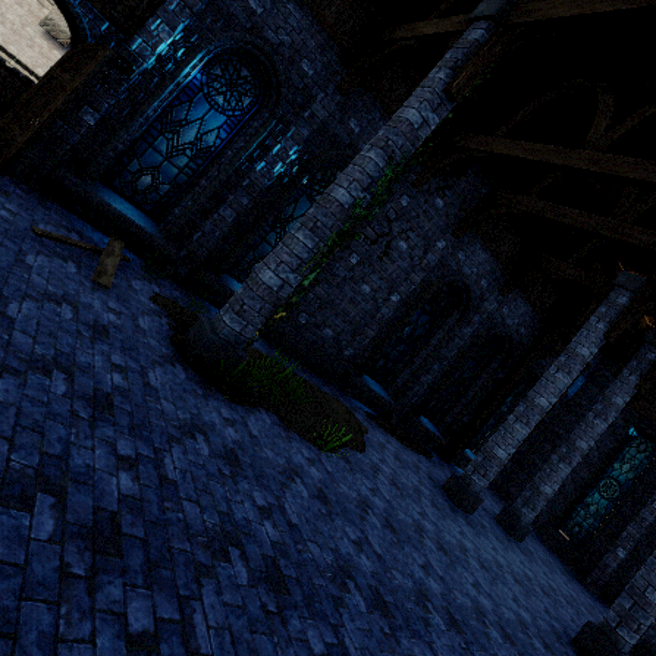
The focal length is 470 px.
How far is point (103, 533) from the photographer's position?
3.25 meters

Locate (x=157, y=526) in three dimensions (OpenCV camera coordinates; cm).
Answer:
(-119, 139, 366)

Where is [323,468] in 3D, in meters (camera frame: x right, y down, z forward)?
(-0.02, 2.01, 7.09)

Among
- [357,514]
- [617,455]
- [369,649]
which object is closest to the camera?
[369,649]

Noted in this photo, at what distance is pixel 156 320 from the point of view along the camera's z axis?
7312 millimetres

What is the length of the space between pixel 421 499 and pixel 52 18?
1073 inches

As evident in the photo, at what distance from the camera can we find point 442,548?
26.1ft

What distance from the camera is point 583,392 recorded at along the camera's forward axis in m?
18.4

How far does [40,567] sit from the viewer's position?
2771 millimetres

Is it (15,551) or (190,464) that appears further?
(190,464)

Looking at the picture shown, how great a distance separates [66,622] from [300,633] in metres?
1.78

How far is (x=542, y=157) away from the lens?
8.59 metres

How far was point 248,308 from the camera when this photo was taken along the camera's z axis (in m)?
6.86

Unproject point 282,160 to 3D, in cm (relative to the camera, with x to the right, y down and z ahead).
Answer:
(-93, -360, 985)

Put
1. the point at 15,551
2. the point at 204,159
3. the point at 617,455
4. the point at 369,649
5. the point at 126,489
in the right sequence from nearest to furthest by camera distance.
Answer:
the point at 15,551 → the point at 126,489 → the point at 369,649 → the point at 204,159 → the point at 617,455

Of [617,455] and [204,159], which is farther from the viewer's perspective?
[617,455]

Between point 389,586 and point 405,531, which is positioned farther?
point 405,531

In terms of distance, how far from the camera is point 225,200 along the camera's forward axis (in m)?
9.83

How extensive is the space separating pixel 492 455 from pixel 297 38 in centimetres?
1032

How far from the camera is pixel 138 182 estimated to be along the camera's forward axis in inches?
372

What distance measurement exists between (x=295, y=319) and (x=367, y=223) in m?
2.95

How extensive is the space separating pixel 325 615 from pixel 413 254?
958cm

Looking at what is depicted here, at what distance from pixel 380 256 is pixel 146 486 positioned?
9.06 meters
